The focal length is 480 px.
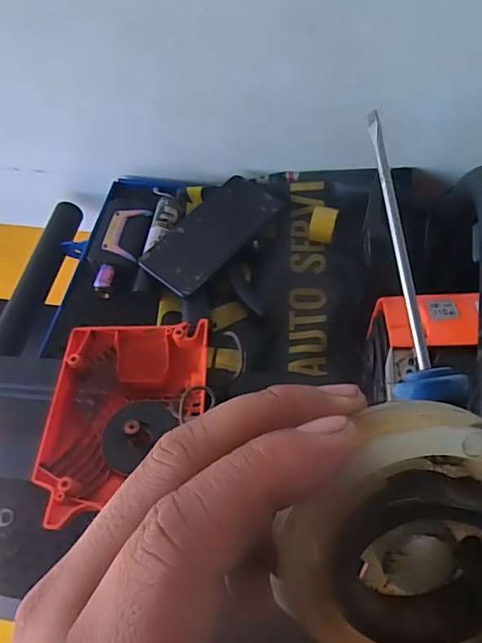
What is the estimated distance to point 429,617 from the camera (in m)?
0.126

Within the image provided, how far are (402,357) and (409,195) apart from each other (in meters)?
0.274

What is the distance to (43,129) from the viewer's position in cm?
58.7

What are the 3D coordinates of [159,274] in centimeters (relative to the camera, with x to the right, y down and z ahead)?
(-8.4, -4.9, 49.8)

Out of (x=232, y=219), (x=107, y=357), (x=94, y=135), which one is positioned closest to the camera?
(x=107, y=357)

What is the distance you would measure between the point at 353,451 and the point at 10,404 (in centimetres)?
47.8

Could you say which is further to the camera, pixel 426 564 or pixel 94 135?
pixel 94 135

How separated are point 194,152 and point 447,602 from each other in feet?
1.776

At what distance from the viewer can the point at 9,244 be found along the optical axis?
3.386 feet

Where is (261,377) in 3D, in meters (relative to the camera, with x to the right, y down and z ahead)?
(0.020, 0.055, 0.470)

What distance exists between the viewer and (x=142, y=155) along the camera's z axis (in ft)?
1.977

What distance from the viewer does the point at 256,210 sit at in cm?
54.6

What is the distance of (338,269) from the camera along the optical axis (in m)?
0.521

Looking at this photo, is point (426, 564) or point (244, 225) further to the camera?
point (244, 225)

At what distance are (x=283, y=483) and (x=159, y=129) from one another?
1.799ft

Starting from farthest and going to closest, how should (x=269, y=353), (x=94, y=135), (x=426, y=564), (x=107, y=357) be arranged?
(x=94, y=135) > (x=269, y=353) > (x=107, y=357) > (x=426, y=564)

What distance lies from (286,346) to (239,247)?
0.120 meters

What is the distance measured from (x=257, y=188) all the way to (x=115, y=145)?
19.2 cm

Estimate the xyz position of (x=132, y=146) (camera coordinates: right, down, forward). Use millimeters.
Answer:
(-135, -217, 595)

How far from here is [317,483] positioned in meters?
0.106

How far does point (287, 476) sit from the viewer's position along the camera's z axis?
0.102 meters

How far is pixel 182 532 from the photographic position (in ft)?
0.309

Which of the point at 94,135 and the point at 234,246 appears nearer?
the point at 234,246
